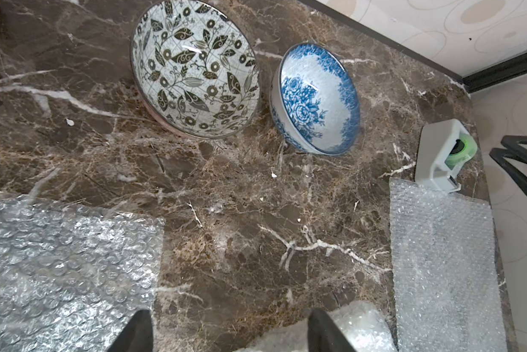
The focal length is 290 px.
From the fingertips, the distance to the bowl seen at (313, 95) comes to 0.306 meters.
